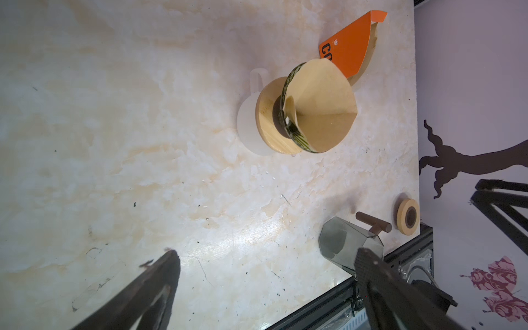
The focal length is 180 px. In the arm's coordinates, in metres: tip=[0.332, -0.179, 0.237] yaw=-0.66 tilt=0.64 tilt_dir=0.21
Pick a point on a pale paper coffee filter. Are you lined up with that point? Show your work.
Pale paper coffee filter: pixel (319, 102)
Where the gripper would land if lowered vertically: (203, 192)
Gap right in the picture: about 0.127 m
Gap up in the picture: about 0.119 m
Picture right, in the arm's axes = (cos(yaw), sin(yaw)) = (cos(-0.66), sin(-0.66)) = (0.790, -0.613)
Picture up, in the arm's axes = (-sin(yaw), cos(yaw)) = (0.613, 0.790)
Move = gap right * picture right + gap up * picture up = 0.127 * (0.790, -0.613) + 0.119 * (0.613, 0.790) = (0.173, 0.016) m
Target = tip + move = (0.332, -0.179) + (0.173, 0.016) = (0.505, -0.163) m
Distance to move = sqrt(0.173^2 + 0.016^2) = 0.174 m
Lined up (within 0.02 m)? 0.174 >= 0.02, so no
